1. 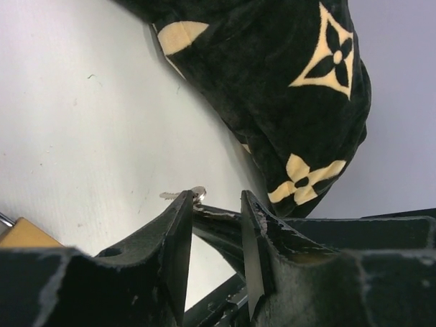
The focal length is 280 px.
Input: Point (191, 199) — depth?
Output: ~13.6 cm.
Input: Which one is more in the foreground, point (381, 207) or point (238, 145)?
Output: Point (238, 145).
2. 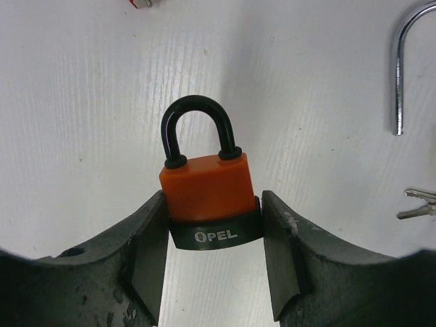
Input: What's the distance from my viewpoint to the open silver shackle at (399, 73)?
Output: ~17.5 cm.
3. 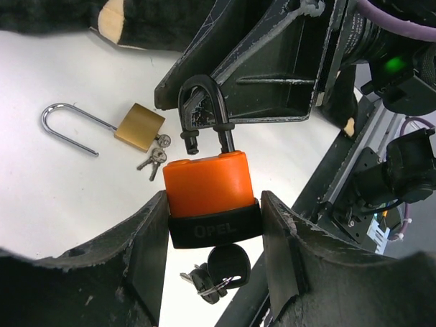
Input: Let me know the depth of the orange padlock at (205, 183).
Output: ~12.9 cm.
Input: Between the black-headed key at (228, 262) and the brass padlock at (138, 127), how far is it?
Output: ~25.8 cm.
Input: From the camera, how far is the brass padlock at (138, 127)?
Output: ~35.5 cm.
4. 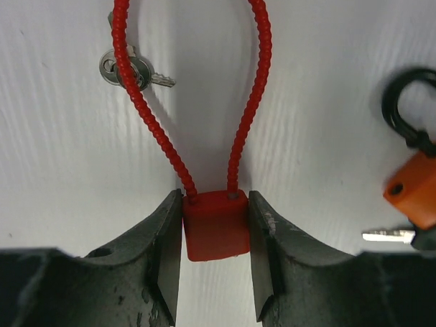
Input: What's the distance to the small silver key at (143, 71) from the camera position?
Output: ~12.3 cm.
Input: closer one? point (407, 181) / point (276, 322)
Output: Point (276, 322).
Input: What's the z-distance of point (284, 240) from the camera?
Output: ~8.4 cm.
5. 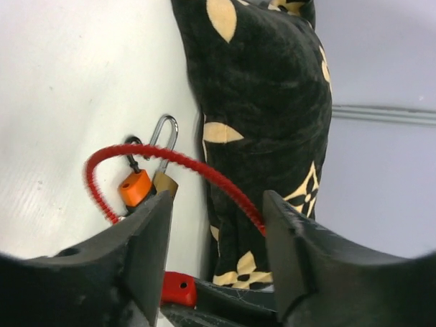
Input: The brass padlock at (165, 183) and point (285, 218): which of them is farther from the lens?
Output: The brass padlock at (165, 183).
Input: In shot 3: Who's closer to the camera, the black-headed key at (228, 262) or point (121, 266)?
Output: Point (121, 266).
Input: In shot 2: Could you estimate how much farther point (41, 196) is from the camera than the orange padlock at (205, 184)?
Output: ~11.4 cm.
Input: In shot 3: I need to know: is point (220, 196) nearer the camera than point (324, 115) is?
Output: Yep.
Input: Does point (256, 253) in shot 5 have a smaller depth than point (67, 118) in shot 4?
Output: Nope.
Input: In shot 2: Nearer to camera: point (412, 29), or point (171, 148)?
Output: Point (171, 148).
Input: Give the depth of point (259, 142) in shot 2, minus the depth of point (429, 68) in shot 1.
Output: -36.2 cm.
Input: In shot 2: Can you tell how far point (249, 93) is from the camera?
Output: ~19.0 cm.
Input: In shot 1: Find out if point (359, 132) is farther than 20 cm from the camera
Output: Yep.
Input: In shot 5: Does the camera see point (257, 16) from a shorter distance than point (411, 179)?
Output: Yep.
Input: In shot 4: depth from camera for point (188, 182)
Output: ~13.8 cm.
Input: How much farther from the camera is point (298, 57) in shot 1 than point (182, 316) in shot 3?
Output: 5.8 cm.
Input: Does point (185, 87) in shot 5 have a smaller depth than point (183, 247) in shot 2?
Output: Nope.
